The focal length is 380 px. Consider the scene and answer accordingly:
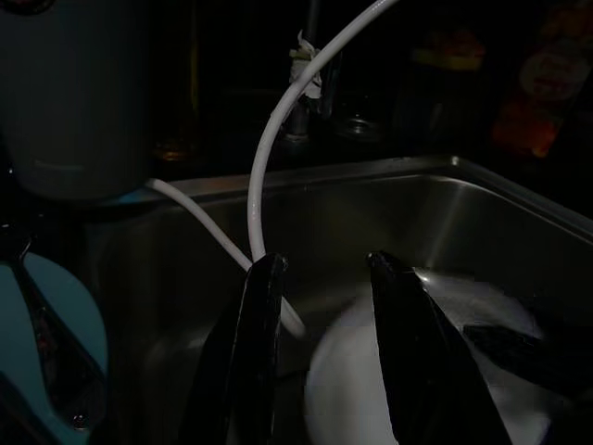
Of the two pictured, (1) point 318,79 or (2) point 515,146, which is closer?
(1) point 318,79

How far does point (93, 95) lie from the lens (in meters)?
0.267

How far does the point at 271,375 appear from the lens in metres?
0.071

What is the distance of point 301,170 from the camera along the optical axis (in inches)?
18.06

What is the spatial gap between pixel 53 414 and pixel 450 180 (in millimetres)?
520

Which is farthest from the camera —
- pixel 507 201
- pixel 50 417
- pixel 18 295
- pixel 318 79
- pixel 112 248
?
pixel 507 201

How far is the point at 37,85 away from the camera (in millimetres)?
251

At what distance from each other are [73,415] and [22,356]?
0.041m

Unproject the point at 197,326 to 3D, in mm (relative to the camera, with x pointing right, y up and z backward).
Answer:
(-114, -122, -434)

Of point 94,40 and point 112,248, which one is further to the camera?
point 112,248

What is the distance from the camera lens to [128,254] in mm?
334

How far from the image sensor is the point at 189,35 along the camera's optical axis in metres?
0.340

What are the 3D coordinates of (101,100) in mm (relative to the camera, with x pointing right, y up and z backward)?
(-141, 86, -273)

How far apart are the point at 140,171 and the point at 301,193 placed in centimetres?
18.3

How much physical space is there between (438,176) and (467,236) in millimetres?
96

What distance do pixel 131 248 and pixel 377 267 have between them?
29.2 centimetres

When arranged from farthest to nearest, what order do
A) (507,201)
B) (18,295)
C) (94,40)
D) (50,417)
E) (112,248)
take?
(507,201)
(112,248)
(94,40)
(18,295)
(50,417)

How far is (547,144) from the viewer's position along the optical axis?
0.554 meters

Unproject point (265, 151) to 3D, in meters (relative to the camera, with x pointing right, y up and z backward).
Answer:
(-0.026, 0.056, -0.308)

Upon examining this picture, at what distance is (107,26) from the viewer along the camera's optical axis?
252 millimetres

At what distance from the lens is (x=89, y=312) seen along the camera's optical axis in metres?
0.188

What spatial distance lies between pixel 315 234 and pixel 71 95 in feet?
0.996

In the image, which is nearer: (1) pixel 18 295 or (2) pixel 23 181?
(1) pixel 18 295
